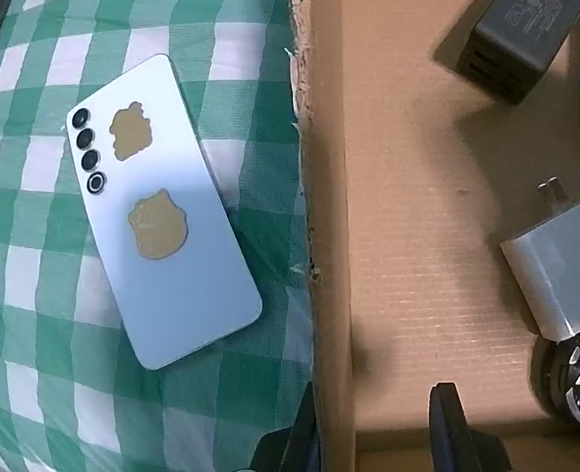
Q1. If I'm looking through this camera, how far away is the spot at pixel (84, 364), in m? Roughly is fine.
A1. 0.23 metres.

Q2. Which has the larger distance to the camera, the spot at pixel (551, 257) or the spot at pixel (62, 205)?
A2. The spot at pixel (62, 205).

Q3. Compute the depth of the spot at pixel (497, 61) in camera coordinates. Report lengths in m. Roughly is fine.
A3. 0.18 metres.

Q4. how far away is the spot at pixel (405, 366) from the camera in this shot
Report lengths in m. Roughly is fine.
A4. 0.20 metres.

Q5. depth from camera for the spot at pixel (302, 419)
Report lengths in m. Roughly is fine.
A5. 0.10 metres.

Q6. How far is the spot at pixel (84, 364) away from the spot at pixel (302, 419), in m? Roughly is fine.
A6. 0.18 metres.

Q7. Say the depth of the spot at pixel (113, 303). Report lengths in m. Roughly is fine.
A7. 0.23 metres.

